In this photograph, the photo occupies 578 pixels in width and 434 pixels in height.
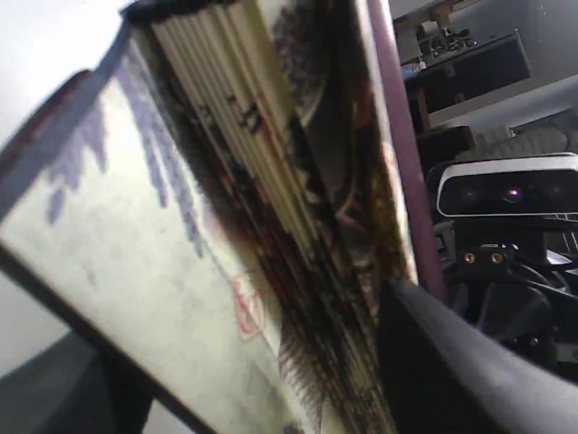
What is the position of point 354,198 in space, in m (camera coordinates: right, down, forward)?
(0.013, -0.004, 0.110)

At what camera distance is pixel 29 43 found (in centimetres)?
23.4

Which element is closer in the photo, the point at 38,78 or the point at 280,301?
the point at 280,301

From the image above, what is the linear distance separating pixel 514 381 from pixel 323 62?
2.11 inches

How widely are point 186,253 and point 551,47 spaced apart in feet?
18.17

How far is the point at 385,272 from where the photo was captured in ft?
0.41

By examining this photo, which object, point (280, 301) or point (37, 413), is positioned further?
point (280, 301)

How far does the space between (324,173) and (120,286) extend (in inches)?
1.83

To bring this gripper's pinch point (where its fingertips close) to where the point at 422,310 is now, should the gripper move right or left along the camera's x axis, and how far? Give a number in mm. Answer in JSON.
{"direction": "right", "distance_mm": 28}

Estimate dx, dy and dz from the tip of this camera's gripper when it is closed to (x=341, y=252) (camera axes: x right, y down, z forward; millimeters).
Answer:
(15, -15, -5)

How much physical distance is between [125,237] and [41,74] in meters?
0.20

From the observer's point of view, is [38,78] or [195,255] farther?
[38,78]

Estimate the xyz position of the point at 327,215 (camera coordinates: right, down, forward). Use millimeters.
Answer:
(8, 0, 111)

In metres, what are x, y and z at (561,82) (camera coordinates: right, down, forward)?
(2.438, -1.211, 4.953)

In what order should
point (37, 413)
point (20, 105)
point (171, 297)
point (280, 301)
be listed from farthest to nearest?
point (20, 105)
point (280, 301)
point (171, 297)
point (37, 413)

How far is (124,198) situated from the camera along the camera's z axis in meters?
0.07

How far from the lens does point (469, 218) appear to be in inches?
12.85

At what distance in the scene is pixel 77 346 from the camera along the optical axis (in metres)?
0.09

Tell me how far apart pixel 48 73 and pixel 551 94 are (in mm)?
5471

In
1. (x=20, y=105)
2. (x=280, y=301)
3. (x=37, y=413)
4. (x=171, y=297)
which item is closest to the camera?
(x=37, y=413)

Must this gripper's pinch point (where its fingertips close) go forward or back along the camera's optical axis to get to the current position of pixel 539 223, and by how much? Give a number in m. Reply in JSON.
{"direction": "forward", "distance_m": 0.186}

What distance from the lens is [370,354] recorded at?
0.14m

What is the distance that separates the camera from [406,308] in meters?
0.10

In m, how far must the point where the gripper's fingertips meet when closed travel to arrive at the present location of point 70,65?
0.19

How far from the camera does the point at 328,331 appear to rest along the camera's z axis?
0.13 metres

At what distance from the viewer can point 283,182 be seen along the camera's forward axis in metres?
0.10
